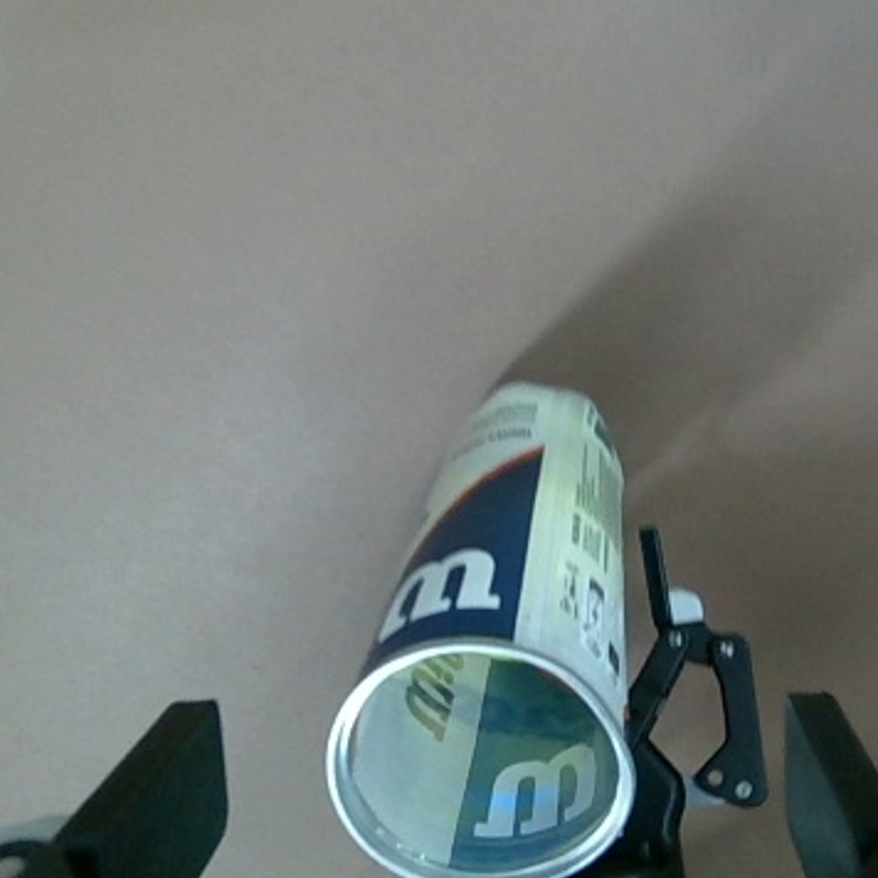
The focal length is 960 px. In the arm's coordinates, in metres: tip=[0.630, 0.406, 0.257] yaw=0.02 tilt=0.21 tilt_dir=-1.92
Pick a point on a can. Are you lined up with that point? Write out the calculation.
Can: at (484, 795)
Where the gripper would land: (583, 327)
Gap right in the image ≈ -0.016 m
Gap up in the image ≈ -0.074 m
Image right, in the arm's axes = (cos(yaw), sin(yaw)) = (cos(0.02), sin(0.02)) = (1.000, 0.020)
Image up, in the arm's axes = (-sin(yaw), cos(yaw)) = (-0.020, 1.000)
Move = gap right * image right + gap up * image up = -0.016 * (1.000, 0.020) + (-0.074) * (-0.020, 1.000) = (-0.015, -0.074) m
Goal = tip + move = (0.630, 0.406) + (-0.015, -0.074) = (0.615, 0.332) m
Distance to move = sqrt((-0.015)^2 + (-0.074)^2) = 0.076 m
Lined up (within 0.02 m)? 0.076 >= 0.02, so no
